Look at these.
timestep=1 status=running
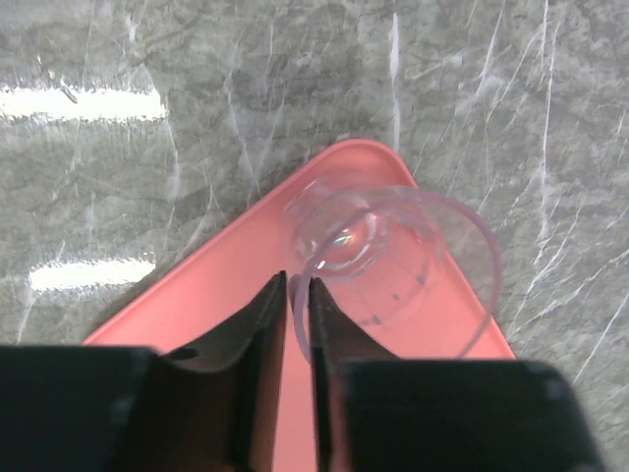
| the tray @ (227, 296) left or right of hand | left |
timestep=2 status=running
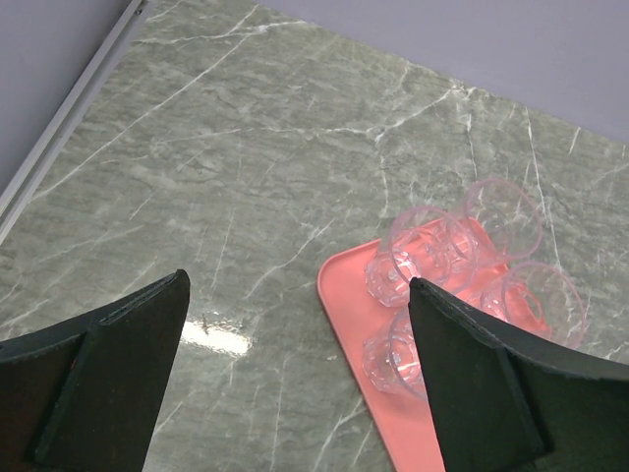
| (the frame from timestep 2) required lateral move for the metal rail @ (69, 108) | left |
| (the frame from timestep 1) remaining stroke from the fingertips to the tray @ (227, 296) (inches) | 1.3 |
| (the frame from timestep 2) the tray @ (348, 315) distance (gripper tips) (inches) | 9.9 |
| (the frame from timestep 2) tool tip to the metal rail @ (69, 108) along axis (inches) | 11.8 |
